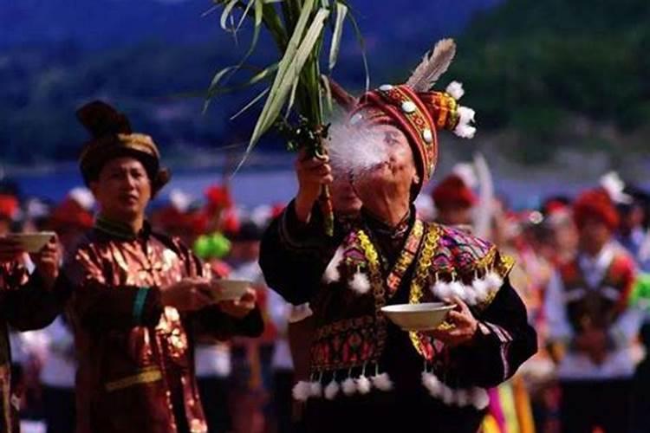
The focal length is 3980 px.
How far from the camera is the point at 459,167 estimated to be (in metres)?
23.8

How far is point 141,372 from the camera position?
1572cm

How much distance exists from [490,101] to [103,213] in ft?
106

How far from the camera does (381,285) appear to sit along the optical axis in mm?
12458

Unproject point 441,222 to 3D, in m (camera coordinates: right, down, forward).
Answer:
(0.63, 0.04, 21.51)

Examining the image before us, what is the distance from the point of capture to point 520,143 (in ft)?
144

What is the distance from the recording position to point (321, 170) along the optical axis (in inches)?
458

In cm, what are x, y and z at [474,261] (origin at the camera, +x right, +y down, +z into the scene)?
(48, 14, 1267)

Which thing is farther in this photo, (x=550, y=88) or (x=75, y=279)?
(x=550, y=88)

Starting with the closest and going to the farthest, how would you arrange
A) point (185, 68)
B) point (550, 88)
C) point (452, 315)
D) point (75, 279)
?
point (452, 315)
point (75, 279)
point (185, 68)
point (550, 88)

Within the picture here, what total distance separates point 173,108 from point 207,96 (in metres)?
27.2

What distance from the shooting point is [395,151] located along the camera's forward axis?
12488mm

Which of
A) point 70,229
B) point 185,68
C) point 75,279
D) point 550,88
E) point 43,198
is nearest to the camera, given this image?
point 75,279

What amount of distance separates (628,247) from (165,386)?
13.7 metres

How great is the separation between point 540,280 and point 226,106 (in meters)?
12.0

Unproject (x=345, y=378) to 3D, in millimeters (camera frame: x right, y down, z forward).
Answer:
(64, 506, 12473)

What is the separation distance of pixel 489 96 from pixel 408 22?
10.7 feet

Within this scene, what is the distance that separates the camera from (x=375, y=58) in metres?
44.6

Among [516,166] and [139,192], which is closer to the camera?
[139,192]

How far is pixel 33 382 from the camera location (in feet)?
80.5

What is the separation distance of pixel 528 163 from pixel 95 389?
25881 millimetres

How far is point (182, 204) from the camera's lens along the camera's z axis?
24.4m
